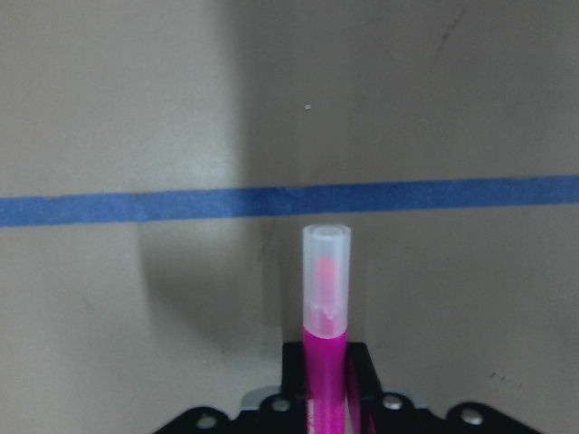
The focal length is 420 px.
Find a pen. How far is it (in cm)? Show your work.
Location: (325, 312)
Edge pixels: (303, 329), (346, 329)
Size in the image = 346 − 303 = 43 px
Actual size ≈ 1.5 cm
Depth = focal length × actual size / size in the image = 420 × 1.5 / 43 = 14.7 cm
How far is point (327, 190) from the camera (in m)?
0.14
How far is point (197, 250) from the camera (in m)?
0.14
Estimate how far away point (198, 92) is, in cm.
13.0
